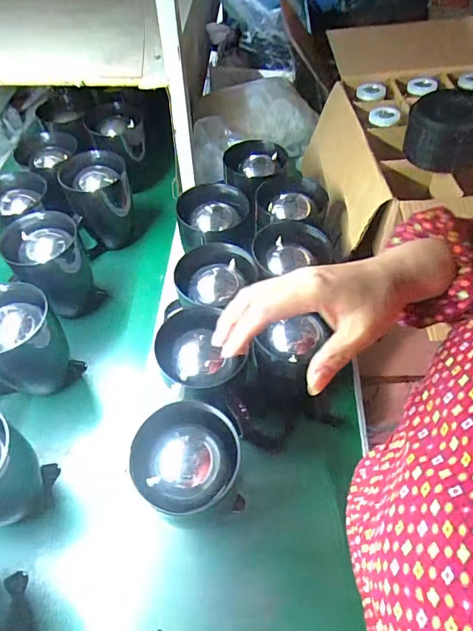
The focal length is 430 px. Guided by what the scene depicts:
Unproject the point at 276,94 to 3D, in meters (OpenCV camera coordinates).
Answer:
(0.104, -0.586, 1.132)

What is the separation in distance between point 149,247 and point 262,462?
56.4cm

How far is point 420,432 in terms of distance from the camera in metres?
0.322

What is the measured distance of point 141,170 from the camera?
3.563 ft

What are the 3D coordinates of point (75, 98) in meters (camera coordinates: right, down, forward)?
(-0.388, -0.521, 1.024)

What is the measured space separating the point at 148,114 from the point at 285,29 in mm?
552

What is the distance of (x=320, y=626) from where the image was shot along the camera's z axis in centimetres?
54.3

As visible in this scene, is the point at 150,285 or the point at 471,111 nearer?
the point at 471,111

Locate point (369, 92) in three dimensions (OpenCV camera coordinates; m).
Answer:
(0.274, -0.461, 0.886)

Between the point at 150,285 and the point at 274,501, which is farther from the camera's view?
the point at 150,285

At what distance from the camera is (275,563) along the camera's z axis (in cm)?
58.4

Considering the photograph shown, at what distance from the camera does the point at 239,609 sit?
1.817ft

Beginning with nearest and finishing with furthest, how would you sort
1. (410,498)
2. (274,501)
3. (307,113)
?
(410,498) < (274,501) < (307,113)

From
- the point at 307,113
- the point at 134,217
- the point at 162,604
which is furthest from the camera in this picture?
the point at 307,113

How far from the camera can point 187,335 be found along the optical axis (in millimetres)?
607

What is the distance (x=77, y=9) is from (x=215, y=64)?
402 mm

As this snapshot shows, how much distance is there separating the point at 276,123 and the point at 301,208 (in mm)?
415

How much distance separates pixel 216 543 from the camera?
0.599 m

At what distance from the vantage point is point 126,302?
90.7cm

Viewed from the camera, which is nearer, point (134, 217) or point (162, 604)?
point (162, 604)

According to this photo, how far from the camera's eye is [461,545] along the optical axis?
0.237 metres

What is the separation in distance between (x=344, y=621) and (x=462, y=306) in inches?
17.01

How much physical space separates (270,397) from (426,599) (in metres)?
0.407
